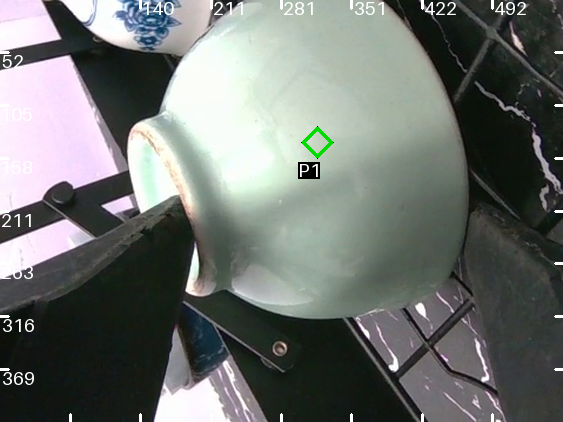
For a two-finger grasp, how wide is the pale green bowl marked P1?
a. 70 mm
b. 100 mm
a. 70 mm
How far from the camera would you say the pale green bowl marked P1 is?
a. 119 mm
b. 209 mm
a. 119 mm
